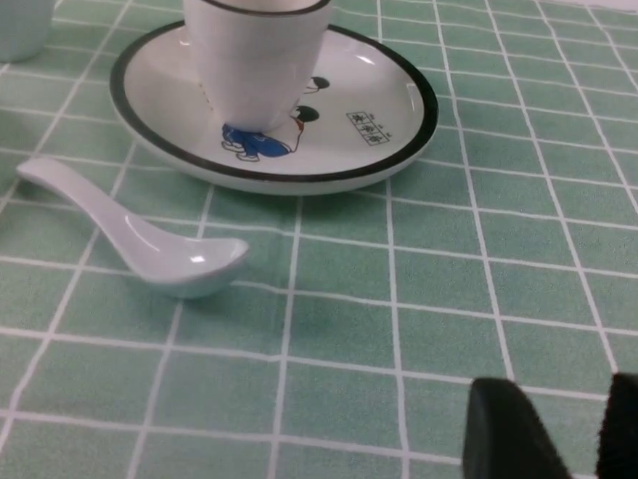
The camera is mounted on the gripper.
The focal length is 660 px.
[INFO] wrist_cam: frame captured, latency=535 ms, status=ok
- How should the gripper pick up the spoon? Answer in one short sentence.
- Grasp it gently by its handle, since it is smooth and could slip.
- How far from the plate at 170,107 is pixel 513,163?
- 213 millimeters
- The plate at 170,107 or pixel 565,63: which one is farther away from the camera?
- pixel 565,63
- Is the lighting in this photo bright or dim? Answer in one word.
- Dim
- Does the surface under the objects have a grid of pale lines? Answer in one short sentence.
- Yes, pale lines form a grid across the green surface.
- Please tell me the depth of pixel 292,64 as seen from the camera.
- 352 millimeters
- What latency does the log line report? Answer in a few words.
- 535 ms
